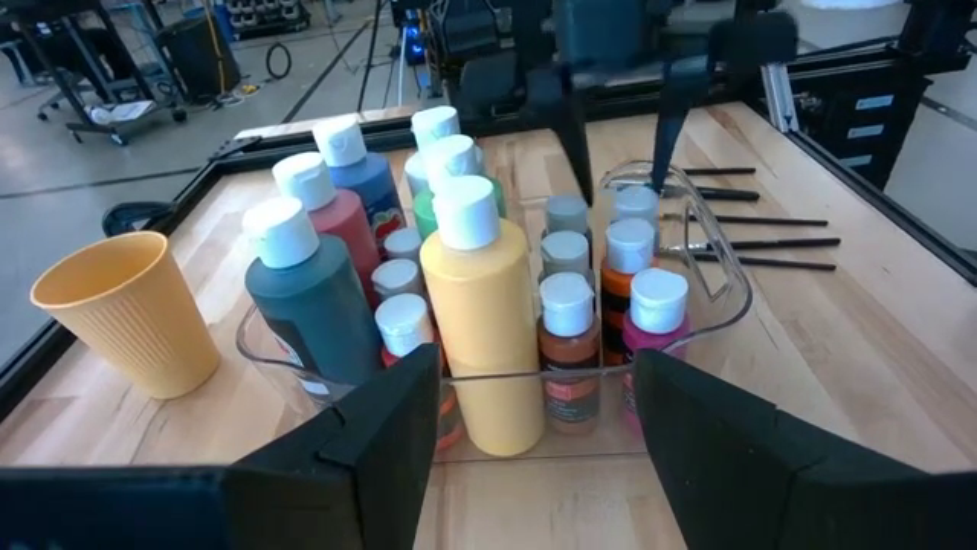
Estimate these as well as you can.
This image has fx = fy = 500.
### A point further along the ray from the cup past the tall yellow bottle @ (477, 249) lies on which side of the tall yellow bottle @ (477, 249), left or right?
right

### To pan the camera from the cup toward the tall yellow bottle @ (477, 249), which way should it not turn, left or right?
left

